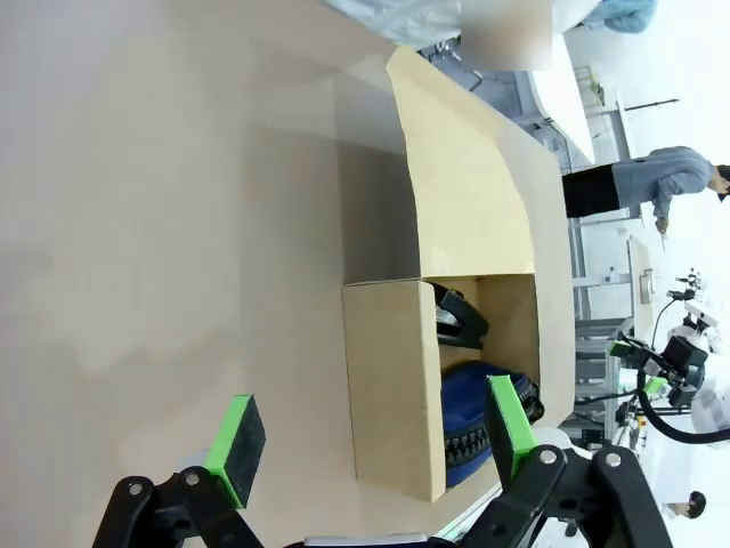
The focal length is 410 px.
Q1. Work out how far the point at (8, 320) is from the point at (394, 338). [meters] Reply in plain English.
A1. Between the point at (8, 320) and the point at (394, 338), the distance is 0.27m.

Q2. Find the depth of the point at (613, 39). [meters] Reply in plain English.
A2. The range from the camera to the point at (613, 39) is 3.17m.

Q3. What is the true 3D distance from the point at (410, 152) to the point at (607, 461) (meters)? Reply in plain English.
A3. distance from the point at (410, 152) to the point at (607, 461) is roughly 0.26m

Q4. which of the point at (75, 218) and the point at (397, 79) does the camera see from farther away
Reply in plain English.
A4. Between the point at (75, 218) and the point at (397, 79), the object deeper in the scene is the point at (397, 79).

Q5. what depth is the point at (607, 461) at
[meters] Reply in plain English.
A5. The range from the camera to the point at (607, 461) is 0.09m.

